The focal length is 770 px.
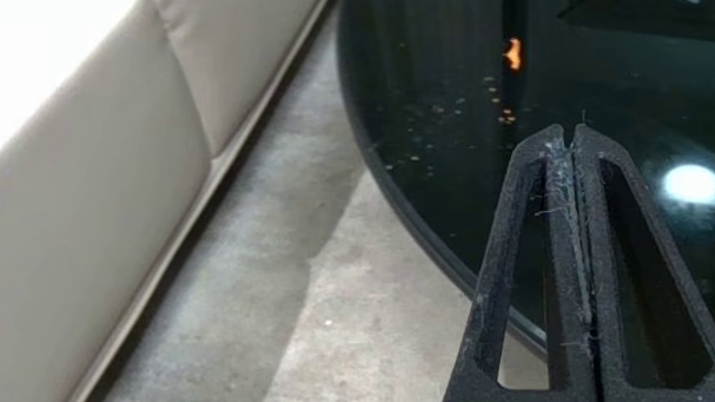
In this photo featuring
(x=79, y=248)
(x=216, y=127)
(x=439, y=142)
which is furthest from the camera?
(x=216, y=127)

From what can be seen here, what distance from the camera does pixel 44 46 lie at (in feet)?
2.516

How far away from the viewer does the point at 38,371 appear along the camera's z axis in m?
0.780

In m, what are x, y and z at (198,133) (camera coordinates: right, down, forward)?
(-0.189, -0.082, 0.999)

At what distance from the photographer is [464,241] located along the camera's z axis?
1.601 feet

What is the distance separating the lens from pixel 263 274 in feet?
3.560

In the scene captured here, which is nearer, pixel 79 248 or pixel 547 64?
pixel 547 64

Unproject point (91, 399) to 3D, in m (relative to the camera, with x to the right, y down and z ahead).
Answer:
(-0.316, 0.242, 1.015)

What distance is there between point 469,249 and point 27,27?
0.520 metres

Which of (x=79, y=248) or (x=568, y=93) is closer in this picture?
(x=568, y=93)

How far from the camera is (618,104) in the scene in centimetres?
55.9

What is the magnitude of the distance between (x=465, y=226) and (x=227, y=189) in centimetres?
75.6

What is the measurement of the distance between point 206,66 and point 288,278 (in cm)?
29.7

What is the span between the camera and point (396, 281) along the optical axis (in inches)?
40.63

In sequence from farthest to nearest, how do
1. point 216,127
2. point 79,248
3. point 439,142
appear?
point 216,127
point 79,248
point 439,142

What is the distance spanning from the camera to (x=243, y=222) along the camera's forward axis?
1154mm

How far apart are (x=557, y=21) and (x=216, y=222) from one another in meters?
0.667

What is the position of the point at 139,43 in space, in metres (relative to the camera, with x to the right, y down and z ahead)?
(-0.217, -0.161, 0.840)

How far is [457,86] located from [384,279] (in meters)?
0.484

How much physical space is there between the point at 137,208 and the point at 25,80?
20.0cm

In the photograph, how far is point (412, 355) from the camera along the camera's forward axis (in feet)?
3.135

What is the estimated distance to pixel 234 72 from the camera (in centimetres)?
104.1
